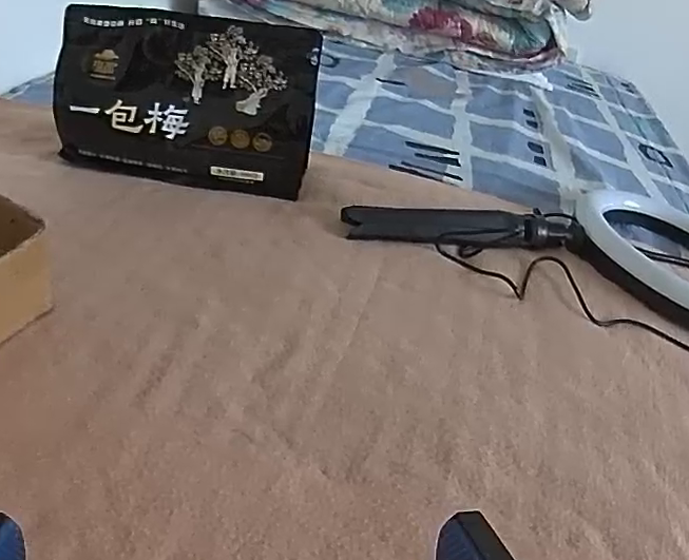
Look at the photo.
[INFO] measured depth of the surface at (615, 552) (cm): 31.5
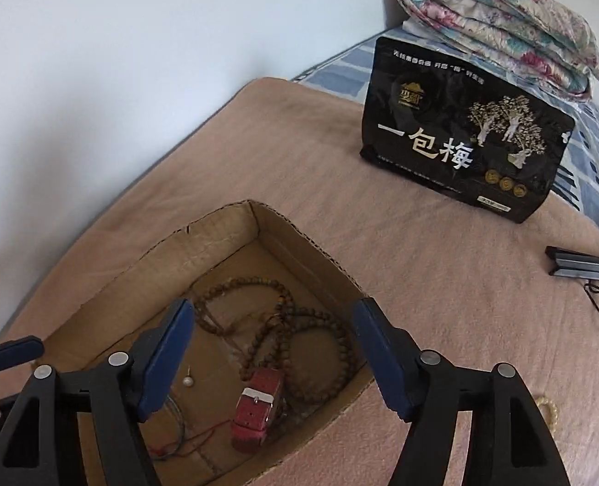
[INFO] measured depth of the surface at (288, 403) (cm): 19.4
